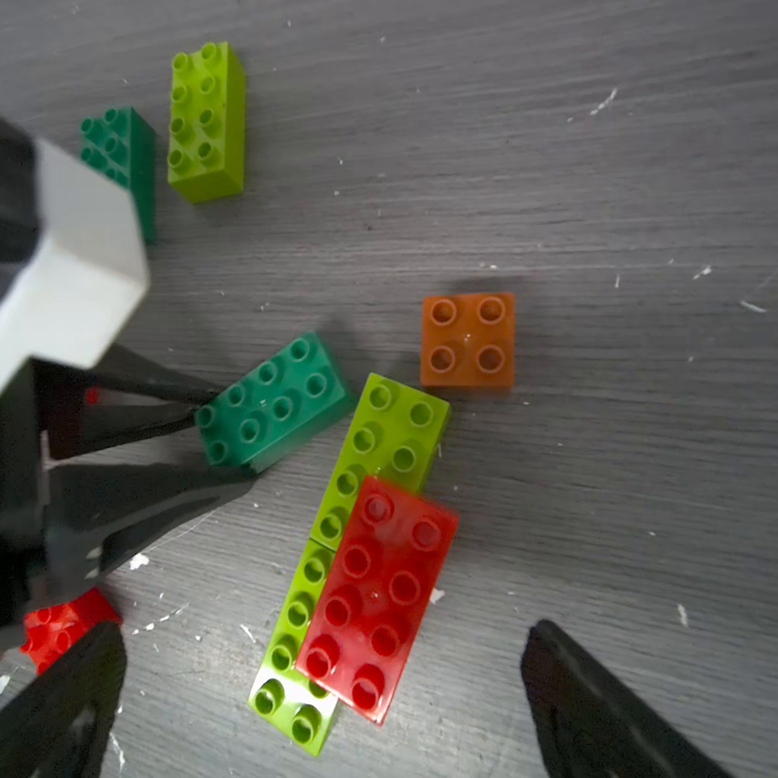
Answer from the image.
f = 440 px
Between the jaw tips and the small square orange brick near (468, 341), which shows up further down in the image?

the jaw tips

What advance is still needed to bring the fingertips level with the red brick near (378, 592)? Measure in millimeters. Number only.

31

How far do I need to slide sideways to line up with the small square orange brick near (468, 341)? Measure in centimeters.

4.8 to the right

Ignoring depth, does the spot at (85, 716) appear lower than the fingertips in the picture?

yes

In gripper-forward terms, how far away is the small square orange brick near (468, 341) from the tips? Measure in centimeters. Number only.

8.6

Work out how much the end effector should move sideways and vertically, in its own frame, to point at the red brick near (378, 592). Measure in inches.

0.5 to the right, 0.9 down

